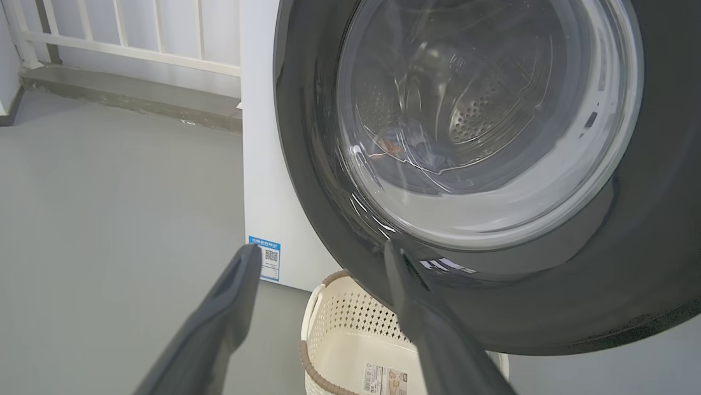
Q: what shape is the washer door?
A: Round, with a wide dark rim
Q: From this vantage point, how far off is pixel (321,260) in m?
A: Looks like 0.572 m.
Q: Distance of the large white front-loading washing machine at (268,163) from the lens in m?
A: Maybe 0.482 m.
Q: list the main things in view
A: washing machine, basket, railing, grey floor, gripper fingers
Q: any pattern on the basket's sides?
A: Yes, the upper part of its sides has rows of small holes.
